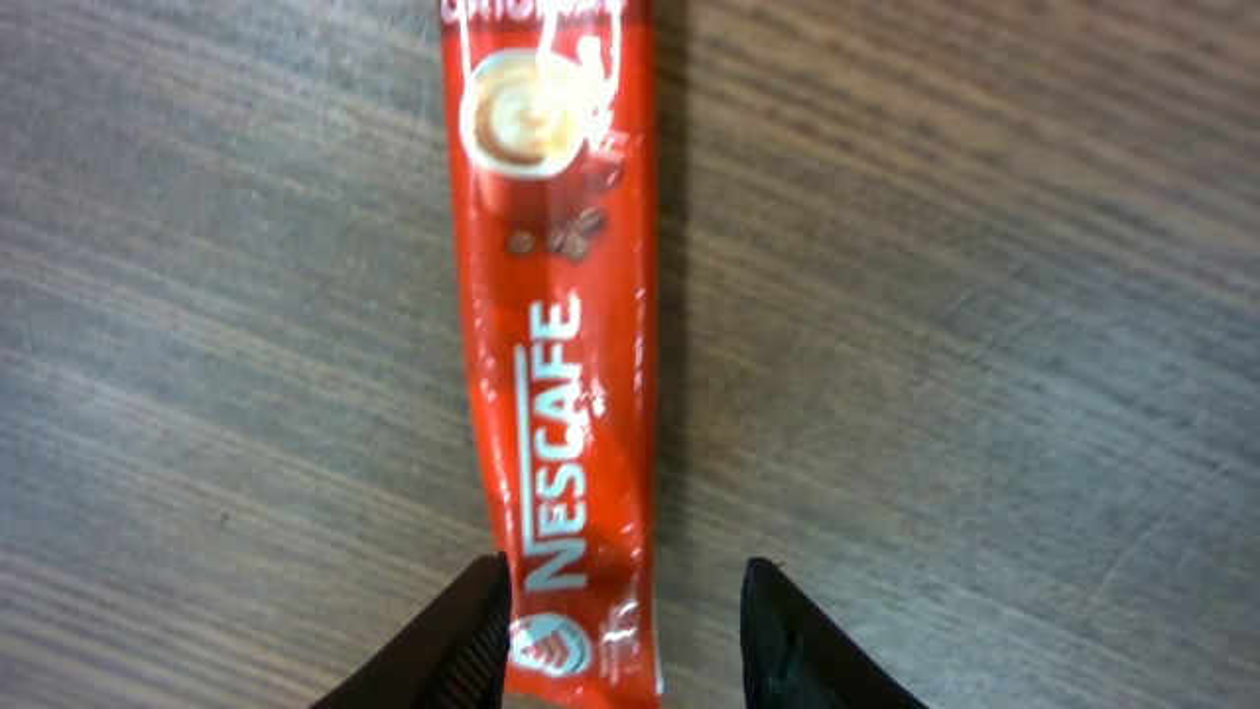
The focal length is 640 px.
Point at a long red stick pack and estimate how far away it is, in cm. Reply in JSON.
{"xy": [548, 58], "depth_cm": 8.1}
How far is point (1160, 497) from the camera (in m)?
0.10
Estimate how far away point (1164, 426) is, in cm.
10.0
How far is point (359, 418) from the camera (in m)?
0.11
